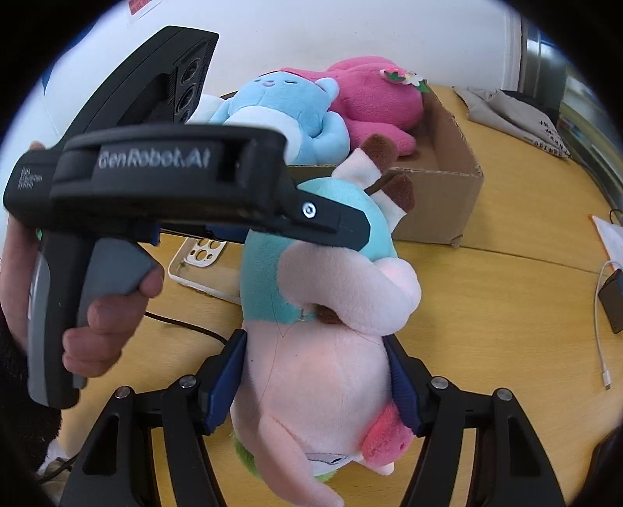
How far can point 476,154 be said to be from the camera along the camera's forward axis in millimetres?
287

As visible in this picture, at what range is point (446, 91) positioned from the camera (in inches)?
20.53

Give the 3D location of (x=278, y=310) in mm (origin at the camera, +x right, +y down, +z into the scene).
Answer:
(-15, 18, 104)

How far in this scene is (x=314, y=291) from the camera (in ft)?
0.309

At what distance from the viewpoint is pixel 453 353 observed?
0.485 ft

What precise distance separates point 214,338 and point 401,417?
16.1 centimetres

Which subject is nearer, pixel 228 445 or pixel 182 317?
pixel 228 445

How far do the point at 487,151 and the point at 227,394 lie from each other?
1.520 ft

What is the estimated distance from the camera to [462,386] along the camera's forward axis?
5.23 inches

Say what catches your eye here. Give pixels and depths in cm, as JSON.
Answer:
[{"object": "yellow wooden tabletop", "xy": [506, 304], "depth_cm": 15.7}]

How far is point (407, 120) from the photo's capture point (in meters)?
0.265

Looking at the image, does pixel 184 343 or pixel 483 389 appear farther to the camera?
pixel 184 343

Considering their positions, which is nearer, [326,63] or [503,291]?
[503,291]

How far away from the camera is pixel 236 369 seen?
0.093m

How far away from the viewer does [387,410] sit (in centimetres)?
8.4

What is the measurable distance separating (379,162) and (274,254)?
78 millimetres

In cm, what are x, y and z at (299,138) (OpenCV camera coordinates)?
(-1.3, -12.8, 21.0)

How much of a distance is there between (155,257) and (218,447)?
0.232 meters
